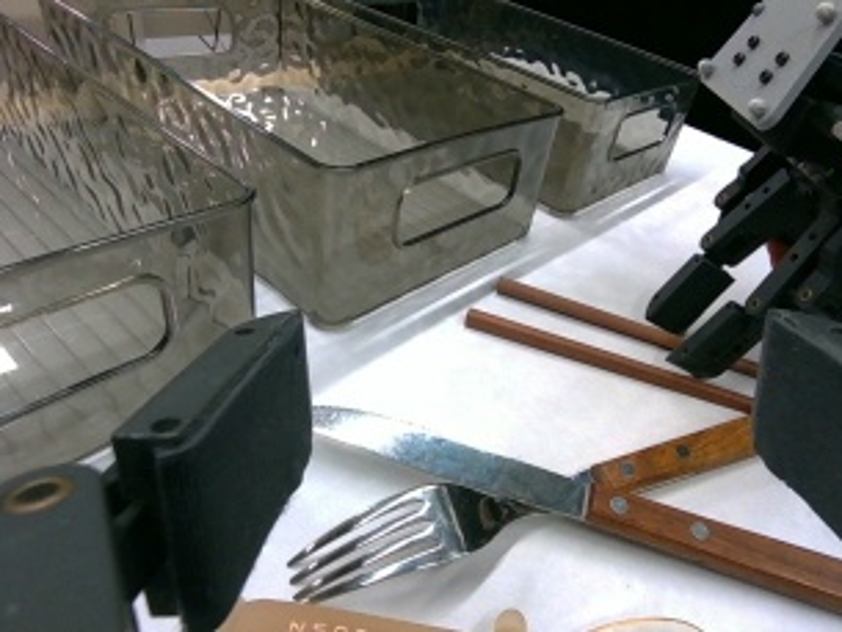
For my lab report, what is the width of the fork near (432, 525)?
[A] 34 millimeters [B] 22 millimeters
B
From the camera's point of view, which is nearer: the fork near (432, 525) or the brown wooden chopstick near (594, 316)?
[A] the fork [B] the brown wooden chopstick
A
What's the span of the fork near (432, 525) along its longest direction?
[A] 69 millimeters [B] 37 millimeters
A
